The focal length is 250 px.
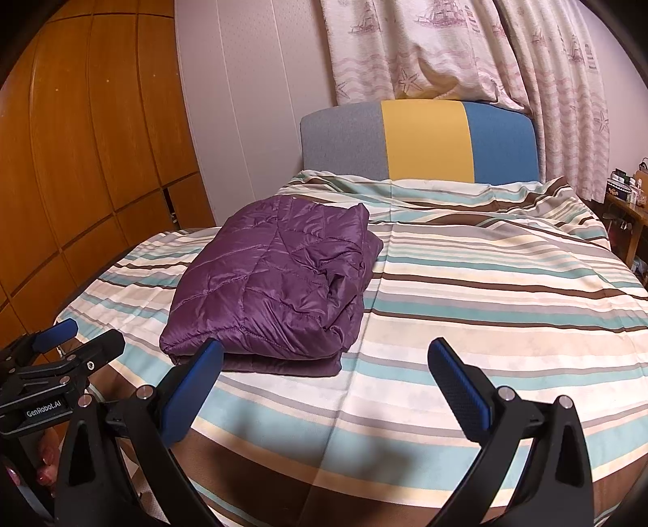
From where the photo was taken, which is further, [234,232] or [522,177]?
[522,177]

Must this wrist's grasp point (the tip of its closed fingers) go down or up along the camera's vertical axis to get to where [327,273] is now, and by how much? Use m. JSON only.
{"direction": "up", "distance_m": 0.035}

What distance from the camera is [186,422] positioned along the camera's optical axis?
0.068 m

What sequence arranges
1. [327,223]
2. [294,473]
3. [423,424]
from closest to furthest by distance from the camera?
[294,473]
[423,424]
[327,223]

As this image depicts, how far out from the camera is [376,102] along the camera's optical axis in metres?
0.925

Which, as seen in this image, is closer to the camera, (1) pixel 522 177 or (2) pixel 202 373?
(2) pixel 202 373

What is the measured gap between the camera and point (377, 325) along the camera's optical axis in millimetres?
305

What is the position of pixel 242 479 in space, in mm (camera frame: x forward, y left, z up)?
(150, 70, -178)

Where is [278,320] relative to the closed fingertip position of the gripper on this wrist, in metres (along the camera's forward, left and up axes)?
(0.081, 0.041, -0.006)

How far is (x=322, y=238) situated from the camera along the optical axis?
306 mm

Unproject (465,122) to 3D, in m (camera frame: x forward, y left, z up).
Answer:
(0.812, -0.611, 0.644)

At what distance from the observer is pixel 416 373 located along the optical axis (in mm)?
232

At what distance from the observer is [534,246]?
0.357 metres

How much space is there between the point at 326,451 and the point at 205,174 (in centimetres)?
189.6

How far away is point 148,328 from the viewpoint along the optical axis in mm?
339

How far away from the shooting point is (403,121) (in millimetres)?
888

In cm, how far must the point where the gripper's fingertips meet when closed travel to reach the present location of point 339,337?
8.9

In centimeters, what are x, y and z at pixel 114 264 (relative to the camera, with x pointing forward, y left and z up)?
(64.9, 74.4, 2.3)

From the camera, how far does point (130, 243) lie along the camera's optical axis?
107.1 centimetres

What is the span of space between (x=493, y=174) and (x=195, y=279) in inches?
45.19

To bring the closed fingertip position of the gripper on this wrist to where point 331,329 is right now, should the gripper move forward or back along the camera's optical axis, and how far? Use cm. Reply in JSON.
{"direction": "forward", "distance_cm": 8.3}

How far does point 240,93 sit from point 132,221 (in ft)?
3.311

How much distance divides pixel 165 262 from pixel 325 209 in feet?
1.606

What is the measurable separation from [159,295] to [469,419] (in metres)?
0.538

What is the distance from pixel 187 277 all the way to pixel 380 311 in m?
0.264

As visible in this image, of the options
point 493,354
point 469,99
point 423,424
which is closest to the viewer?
point 423,424

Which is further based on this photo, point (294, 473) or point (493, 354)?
point (493, 354)
